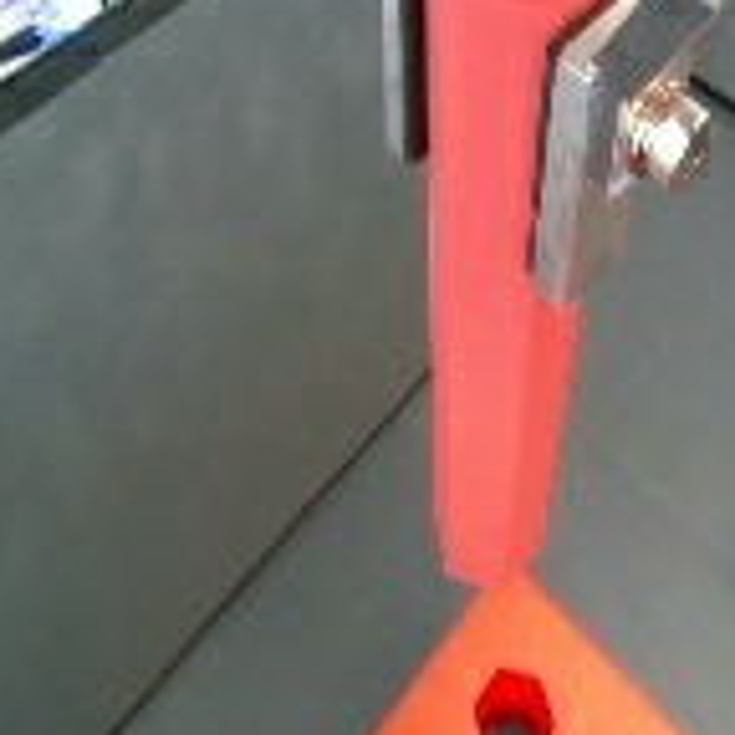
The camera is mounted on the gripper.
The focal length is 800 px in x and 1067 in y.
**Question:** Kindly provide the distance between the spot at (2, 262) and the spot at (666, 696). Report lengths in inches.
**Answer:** 14.2

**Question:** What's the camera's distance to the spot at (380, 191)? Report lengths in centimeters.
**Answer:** 47.8

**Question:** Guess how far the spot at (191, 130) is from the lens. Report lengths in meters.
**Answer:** 0.427

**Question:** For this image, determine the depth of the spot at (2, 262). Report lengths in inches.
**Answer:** 15.3

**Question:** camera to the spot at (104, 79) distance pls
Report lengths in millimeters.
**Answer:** 407

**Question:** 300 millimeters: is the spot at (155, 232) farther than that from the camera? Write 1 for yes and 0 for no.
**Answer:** 1

